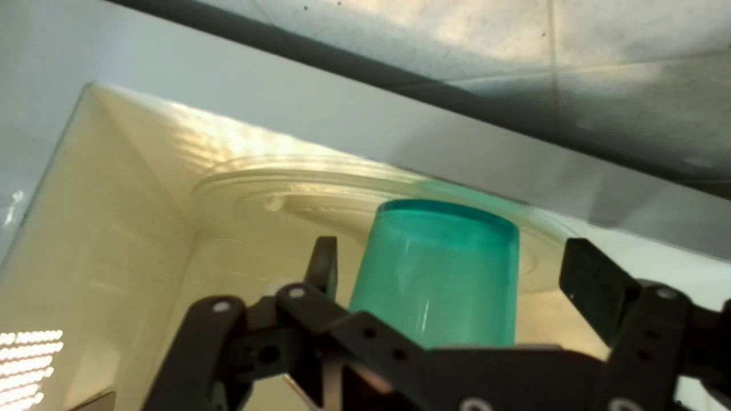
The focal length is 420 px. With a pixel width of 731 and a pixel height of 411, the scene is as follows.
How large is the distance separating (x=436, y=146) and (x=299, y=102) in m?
0.057

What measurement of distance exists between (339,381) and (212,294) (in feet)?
1.062

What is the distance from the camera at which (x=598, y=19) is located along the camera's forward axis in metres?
0.141

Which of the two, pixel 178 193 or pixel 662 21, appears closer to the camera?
pixel 662 21

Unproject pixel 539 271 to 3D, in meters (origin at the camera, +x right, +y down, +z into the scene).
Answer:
(0.108, 0.040, 0.264)

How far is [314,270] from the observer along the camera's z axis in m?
0.130

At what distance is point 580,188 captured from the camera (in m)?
0.183

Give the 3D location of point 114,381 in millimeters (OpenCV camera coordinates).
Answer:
(-153, 105, 253)

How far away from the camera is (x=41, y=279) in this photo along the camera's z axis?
0.147 metres

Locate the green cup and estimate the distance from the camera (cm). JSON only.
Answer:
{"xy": [440, 273], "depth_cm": 16.7}

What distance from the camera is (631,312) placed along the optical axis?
100 mm

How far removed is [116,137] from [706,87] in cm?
23.5

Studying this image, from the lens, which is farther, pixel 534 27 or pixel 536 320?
pixel 536 320

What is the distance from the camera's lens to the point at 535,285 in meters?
0.301

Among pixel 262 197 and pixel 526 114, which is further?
pixel 262 197

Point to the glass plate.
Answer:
(250, 194)

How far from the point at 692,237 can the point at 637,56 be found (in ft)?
0.312

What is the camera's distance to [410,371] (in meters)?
0.079

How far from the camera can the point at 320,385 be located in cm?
10.3
